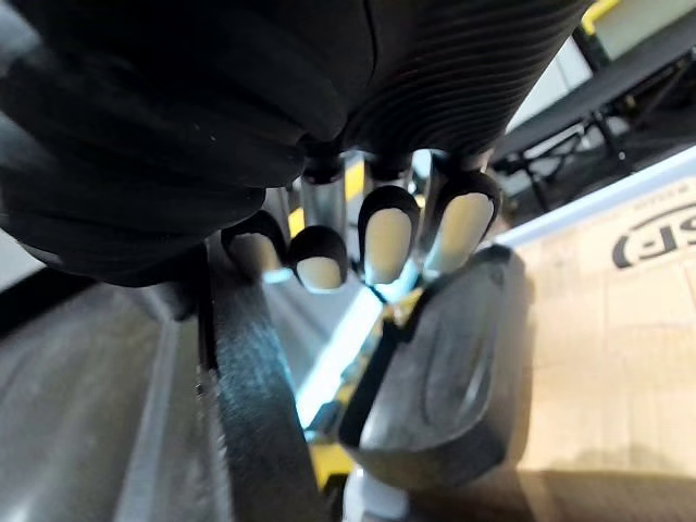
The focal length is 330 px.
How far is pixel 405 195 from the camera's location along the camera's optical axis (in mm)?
99

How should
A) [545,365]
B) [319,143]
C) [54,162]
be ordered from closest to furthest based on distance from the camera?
[54,162], [319,143], [545,365]

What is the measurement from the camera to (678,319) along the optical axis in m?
0.248

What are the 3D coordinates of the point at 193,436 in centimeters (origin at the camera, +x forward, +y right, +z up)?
(10.5, -4.7, -5.2)

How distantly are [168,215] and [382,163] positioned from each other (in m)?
0.061

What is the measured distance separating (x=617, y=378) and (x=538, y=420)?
6.3cm

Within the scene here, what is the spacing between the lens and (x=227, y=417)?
75 mm

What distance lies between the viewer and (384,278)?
119mm

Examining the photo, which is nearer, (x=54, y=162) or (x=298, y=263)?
(x=54, y=162)

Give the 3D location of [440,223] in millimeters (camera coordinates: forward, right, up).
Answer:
(104, 32, 16)

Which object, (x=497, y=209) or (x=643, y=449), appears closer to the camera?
(x=497, y=209)

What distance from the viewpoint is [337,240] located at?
11.2cm

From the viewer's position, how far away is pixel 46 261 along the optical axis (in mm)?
67

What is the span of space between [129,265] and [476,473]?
261 millimetres

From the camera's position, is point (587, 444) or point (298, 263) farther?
point (587, 444)

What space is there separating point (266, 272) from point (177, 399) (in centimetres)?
5.1

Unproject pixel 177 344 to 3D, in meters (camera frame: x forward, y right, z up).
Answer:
(0.117, -0.058, -0.025)

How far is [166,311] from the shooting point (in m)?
0.104

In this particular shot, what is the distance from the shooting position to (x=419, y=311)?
467 mm

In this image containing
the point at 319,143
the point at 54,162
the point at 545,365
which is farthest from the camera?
the point at 545,365

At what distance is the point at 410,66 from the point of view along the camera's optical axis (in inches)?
2.49

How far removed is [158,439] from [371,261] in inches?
3.76

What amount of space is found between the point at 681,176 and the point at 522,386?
29.5cm
